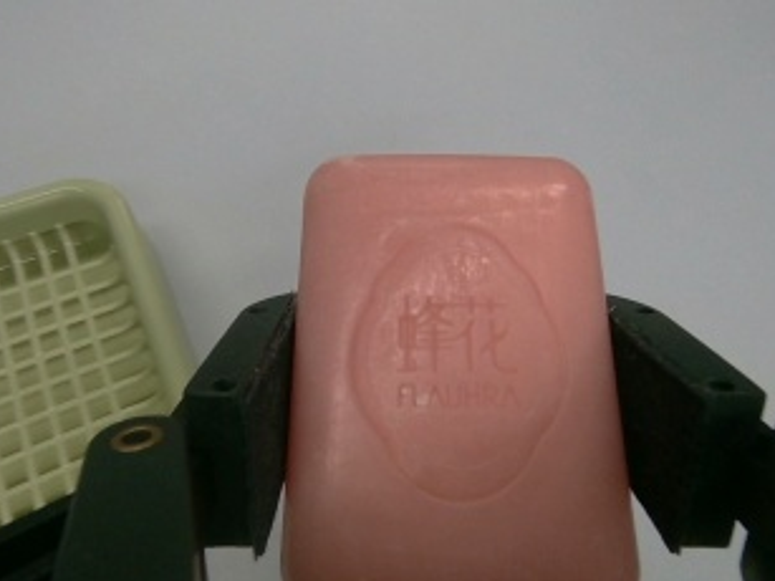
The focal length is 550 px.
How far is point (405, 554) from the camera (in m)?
0.069
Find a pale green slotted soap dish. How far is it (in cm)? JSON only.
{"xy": [18, 347], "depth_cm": 17.9}
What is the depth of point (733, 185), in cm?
25.6
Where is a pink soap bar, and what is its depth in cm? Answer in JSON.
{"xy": [458, 506], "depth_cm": 7.0}
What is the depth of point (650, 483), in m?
0.076
